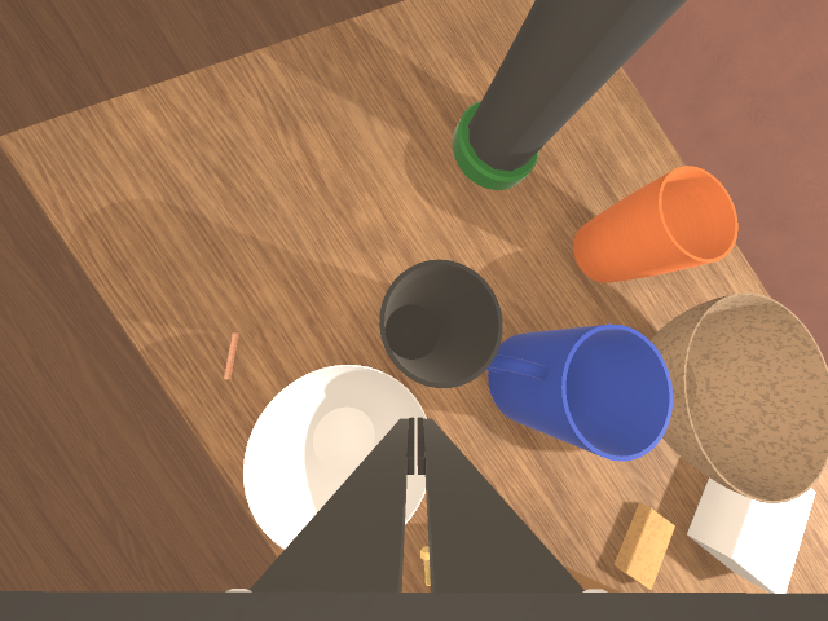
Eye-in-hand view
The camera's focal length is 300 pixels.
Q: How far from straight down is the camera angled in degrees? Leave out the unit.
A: 15
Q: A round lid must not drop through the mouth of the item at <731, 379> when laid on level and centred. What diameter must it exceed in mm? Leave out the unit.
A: 163
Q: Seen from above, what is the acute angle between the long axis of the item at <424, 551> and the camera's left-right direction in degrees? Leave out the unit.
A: 86
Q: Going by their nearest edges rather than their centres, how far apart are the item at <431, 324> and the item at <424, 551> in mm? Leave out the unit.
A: 151
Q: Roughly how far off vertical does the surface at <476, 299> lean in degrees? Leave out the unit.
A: 8
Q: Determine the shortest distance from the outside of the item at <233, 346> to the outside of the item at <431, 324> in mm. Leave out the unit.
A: 114
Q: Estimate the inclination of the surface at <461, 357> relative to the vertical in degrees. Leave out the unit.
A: 8
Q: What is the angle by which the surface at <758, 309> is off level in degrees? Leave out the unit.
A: 78
